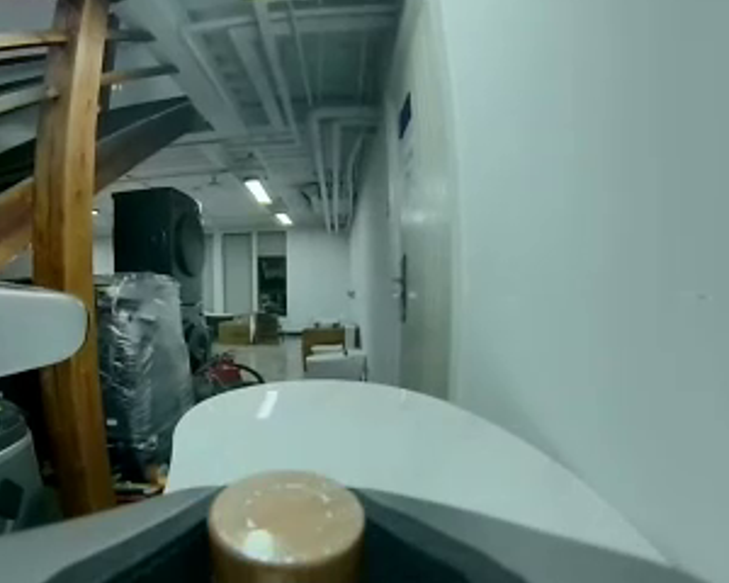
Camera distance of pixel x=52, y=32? 74.7 centimetres
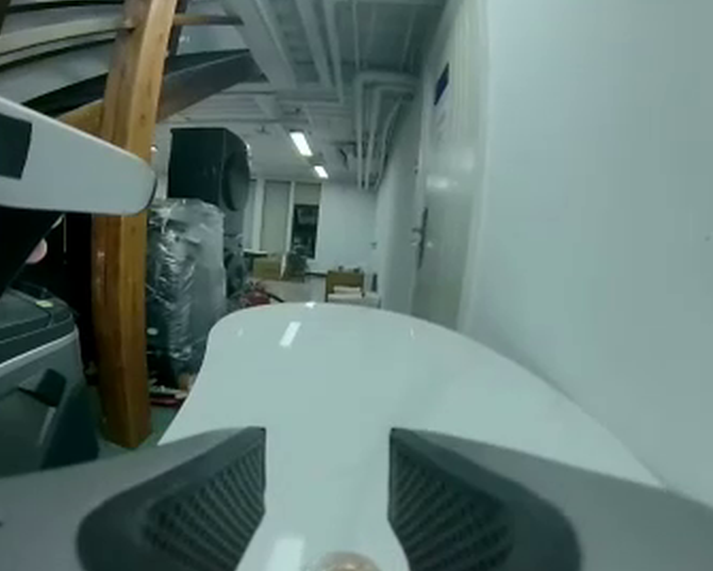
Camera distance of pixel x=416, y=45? 194.4 centimetres
